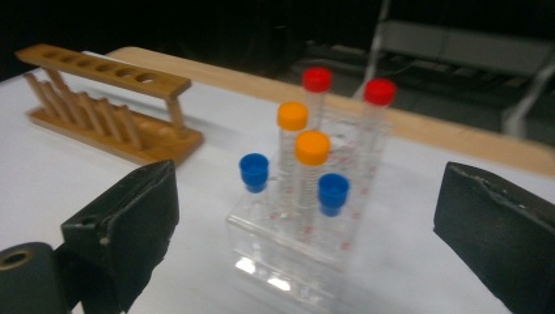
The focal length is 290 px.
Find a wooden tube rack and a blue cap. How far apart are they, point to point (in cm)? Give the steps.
Wooden tube rack: at (147, 140), depth ≈ 33.4 cm
Blue cap: at (334, 182), depth ≈ 14.7 cm
Gap across the image ≈ 18.5 cm
Depth gap = 33.4 − 14.7 = 18.7 cm
Total distance = √(gap across the image² + depth gap²) = √(18.5² + 18.7²) = 26.3 cm
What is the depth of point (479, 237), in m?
0.073
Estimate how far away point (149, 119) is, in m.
0.364
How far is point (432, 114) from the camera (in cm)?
147.1
